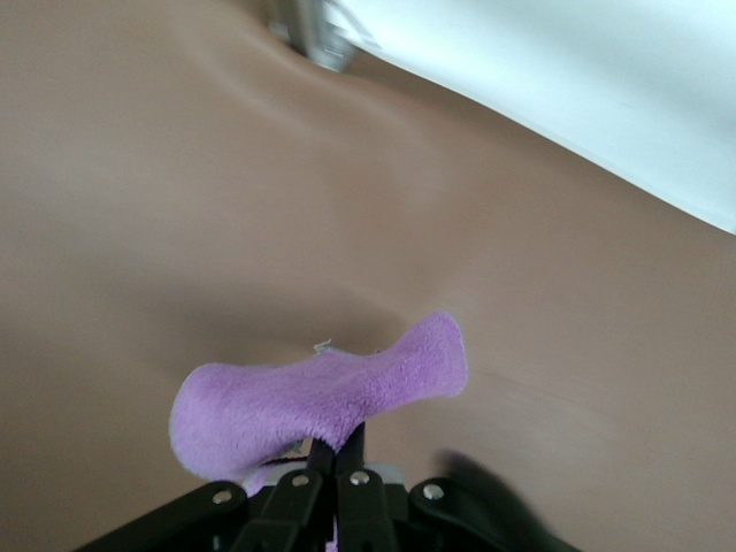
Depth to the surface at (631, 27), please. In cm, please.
30.3 cm
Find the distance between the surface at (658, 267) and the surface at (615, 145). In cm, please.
12.6 cm
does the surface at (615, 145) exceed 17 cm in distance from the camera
yes
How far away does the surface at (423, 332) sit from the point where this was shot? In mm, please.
195 mm
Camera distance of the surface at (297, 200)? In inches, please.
17.0 in
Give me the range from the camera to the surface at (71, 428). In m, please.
0.391 m
